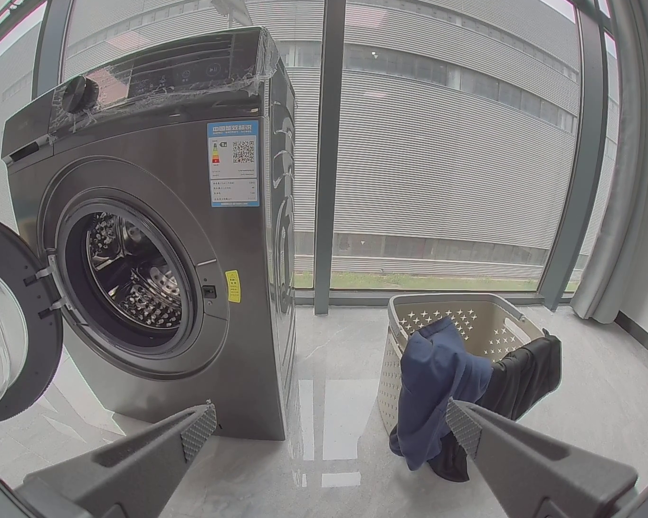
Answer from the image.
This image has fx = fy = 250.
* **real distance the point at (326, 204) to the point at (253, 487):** 94.6 centimeters.
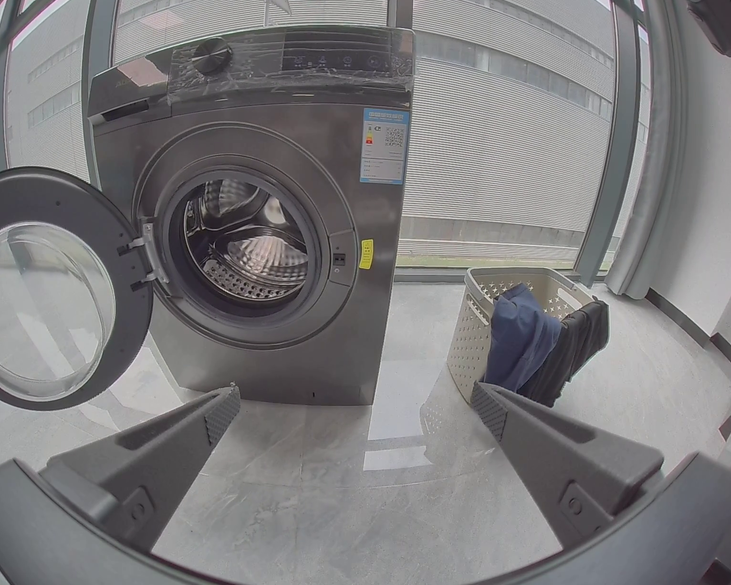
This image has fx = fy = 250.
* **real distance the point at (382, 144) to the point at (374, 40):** 15.4 centimeters.
